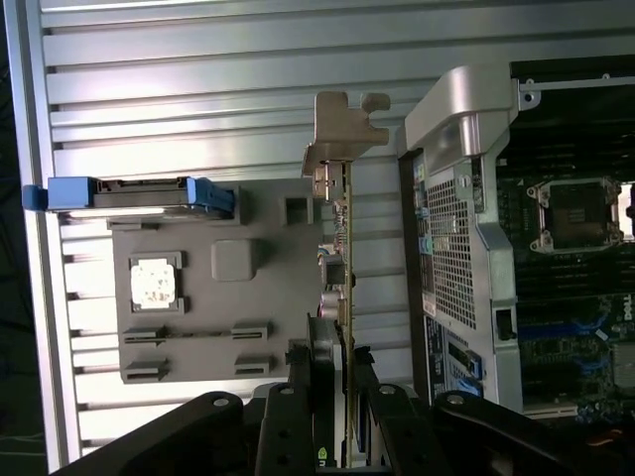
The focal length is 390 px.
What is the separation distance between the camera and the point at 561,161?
0.40 meters

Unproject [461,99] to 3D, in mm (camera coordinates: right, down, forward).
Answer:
(93, -92, 249)

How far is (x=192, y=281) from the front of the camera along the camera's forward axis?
1.334 feet

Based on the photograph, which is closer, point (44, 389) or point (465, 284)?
point (465, 284)

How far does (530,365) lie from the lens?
0.40 metres

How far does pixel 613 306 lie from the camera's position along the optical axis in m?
0.40

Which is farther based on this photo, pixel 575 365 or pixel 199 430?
pixel 575 365

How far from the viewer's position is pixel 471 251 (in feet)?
0.89

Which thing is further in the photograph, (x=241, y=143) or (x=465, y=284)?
(x=241, y=143)

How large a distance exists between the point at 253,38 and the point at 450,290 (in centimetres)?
32.2

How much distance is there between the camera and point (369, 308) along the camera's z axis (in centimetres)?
41.6

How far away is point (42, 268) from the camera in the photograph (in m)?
0.41

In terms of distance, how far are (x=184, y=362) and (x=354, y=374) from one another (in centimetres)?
32.7

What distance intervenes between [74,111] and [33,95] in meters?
0.05

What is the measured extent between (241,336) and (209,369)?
60 millimetres

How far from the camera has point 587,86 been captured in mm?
249

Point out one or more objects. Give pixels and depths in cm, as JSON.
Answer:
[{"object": "pale bracket", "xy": [342, 134], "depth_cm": 13.3}]

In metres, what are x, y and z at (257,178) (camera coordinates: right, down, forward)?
(-0.062, -0.069, 0.413)
